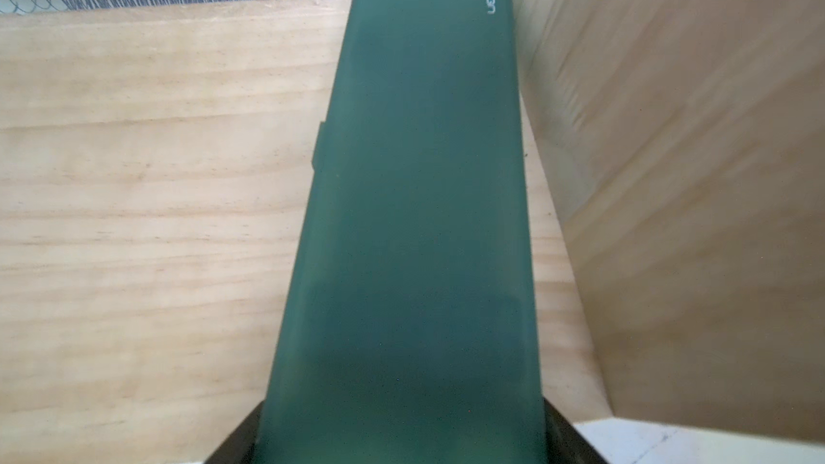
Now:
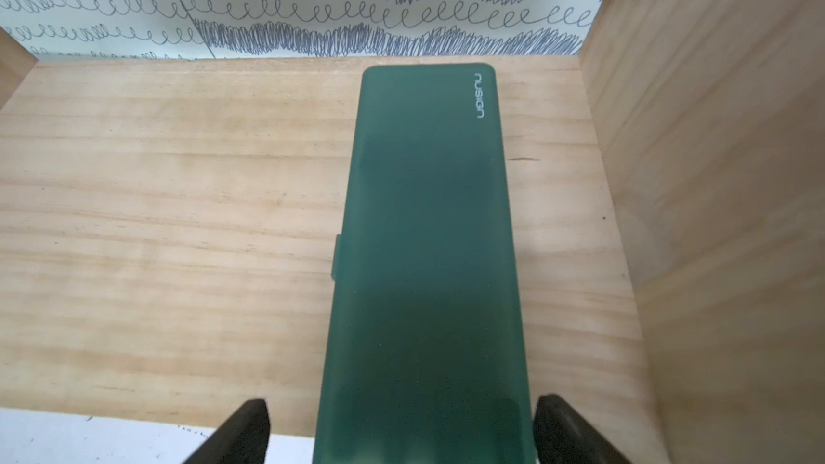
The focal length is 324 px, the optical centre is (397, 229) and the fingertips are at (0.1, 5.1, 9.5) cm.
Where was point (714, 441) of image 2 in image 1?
[652, 379]
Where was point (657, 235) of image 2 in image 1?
[579, 159]
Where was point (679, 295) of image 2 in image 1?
[605, 221]
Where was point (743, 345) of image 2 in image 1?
[674, 261]
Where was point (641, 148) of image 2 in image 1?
[556, 67]
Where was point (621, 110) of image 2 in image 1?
[534, 30]
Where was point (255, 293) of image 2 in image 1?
[108, 292]
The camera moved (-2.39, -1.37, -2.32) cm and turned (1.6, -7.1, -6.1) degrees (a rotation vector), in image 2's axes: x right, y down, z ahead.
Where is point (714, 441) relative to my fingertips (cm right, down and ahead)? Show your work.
In image 1: (652, 379)
Lens distortion: small
With the camera's turn undone = (652, 379) rotated by (-1.6, 7.1, 6.1) degrees = (708, 440)
Parallax in x = 708 - 714 = -6 px, too small to triangulate
Estimated depth ≈ 9.8 cm
Right of the camera ≈ 9.6 cm
Down from the camera ≈ 6.0 cm
Offset = (right, down, depth) - fingertips = (9.6, 6.0, 9.8) - (0.1, 5.1, 9.5) = (9.5, 0.9, 0.3) cm
Would the fingertips close on that exact spot? no
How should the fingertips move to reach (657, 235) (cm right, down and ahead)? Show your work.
In image 1: (579, 159)
Lens distortion: small, but non-square pixels can throw off triangulation
Estimated depth ≈ 12.3 cm
Right of the camera = (x - centre x) × depth / focal length = (657 - 397) × 12.3 / 324 = 9.9 cm
Down from the camera = (y - centre y) × depth / focal length = (235 - 229) × 12.3 / 324 = 0.2 cm
Offset = (right, down, depth) - fingertips = (9.9, 0.2, 12.3) - (0.1, 5.1, 9.5) = (9.8, -4.9, 2.8) cm
Would the fingertips close on that exact spot? no
